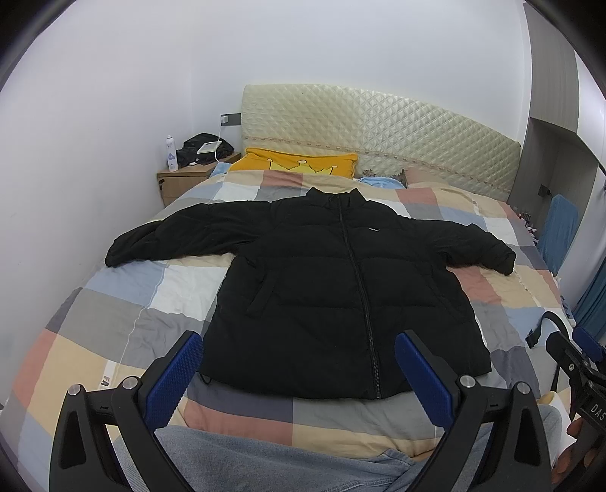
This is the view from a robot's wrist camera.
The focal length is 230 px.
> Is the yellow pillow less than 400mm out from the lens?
No
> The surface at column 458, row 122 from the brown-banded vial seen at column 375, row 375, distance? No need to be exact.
I don't see the brown-banded vial anywhere in the frame.
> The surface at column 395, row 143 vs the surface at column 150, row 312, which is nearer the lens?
That would be the surface at column 150, row 312.
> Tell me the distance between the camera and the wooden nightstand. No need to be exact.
The depth is 1175mm.
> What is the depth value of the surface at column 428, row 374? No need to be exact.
Its depth is about 74mm.
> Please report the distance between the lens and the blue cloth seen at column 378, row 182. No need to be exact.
It's roughly 1091mm from the lens.
